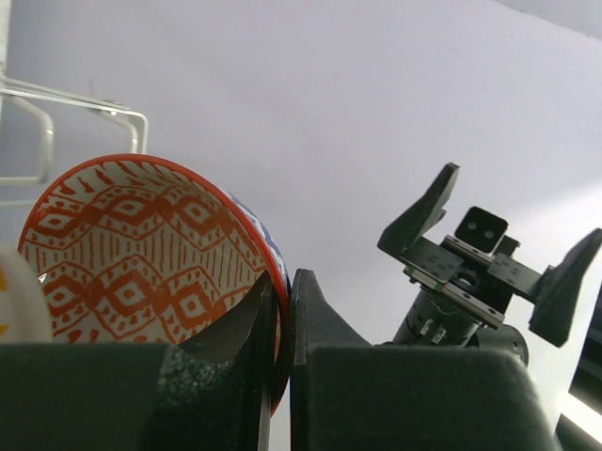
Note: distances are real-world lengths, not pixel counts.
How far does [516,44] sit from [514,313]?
17.23 inches

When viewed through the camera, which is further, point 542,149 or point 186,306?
point 542,149

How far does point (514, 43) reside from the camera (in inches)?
22.26

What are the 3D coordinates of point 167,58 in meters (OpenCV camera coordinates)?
(-0.179, -0.225, 0.480)

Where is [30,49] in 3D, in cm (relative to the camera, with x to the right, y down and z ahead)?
(-32.9, -21.8, 43.8)

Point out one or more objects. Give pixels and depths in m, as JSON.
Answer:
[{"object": "red-patterned bowl", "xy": [141, 254], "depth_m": 0.169}]

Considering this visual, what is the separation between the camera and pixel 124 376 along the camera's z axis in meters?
0.032

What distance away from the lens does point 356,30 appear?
1.708 ft

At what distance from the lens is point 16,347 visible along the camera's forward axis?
0.112 feet

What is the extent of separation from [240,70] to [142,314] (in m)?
0.418

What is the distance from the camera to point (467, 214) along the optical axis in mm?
373

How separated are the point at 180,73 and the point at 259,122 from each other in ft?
0.395

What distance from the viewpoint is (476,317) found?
0.277 m

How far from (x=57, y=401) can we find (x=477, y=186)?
641 mm

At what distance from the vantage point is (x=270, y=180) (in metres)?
0.537

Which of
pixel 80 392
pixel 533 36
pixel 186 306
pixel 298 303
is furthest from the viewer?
pixel 533 36

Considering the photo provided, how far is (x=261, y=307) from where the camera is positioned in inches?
3.91

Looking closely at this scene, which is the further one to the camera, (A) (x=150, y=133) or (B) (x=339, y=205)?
(B) (x=339, y=205)
